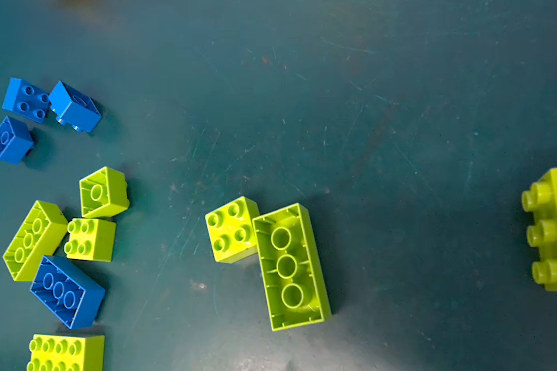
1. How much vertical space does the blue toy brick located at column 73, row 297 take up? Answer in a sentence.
It stands 2.6 cm high.
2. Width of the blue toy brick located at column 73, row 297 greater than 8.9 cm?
No.
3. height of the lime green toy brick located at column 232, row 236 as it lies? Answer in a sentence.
It stands 2.3 cm high.
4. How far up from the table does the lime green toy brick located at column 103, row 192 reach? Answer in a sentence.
It stands 2.1 cm high.
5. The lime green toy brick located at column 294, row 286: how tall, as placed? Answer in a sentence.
Its top is 2.3 cm up.
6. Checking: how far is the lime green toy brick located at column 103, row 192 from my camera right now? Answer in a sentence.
It's about 26.9 cm away.
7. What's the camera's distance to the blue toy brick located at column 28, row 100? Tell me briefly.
Estimated at 33.9 cm.
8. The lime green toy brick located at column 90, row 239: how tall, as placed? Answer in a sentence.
It stands 2.2 cm high.
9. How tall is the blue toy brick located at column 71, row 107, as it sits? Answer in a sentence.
It's 3.1 cm tall.
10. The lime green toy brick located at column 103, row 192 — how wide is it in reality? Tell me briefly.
3.8 cm wide.
